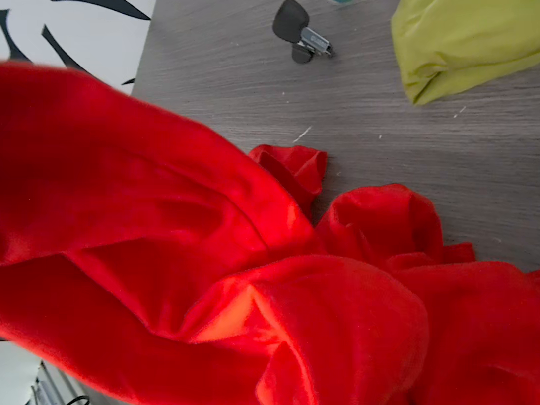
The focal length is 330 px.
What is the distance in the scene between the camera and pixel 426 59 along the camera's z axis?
0.632 ft

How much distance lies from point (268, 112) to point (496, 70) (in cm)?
21.6

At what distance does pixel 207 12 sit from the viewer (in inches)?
20.24

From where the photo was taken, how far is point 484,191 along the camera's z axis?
0.186 metres

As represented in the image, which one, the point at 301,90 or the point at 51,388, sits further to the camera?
the point at 51,388

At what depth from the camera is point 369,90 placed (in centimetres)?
27.1

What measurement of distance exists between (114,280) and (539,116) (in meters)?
0.229

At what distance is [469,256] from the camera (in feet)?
0.589

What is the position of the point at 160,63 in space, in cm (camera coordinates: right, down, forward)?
(-16.7, -20.2, 59.2)

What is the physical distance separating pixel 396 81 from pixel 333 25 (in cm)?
10.1

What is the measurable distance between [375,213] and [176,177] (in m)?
0.112

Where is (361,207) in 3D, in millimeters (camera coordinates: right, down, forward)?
(56, 3, 195)

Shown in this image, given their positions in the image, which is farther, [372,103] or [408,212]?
[372,103]

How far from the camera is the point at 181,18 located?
57.2 centimetres

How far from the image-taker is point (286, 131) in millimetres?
331

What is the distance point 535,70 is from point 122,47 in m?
0.692

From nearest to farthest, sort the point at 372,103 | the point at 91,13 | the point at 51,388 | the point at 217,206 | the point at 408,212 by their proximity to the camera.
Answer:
the point at 217,206 < the point at 408,212 < the point at 372,103 < the point at 51,388 < the point at 91,13

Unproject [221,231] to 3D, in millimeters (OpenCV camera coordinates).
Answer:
(-21, 13, 156)

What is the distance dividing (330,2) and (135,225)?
29.1 cm

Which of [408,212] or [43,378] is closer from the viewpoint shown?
[408,212]

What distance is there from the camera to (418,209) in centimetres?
19.0

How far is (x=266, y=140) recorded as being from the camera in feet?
1.153

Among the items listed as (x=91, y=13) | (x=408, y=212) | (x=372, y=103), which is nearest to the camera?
(x=408, y=212)
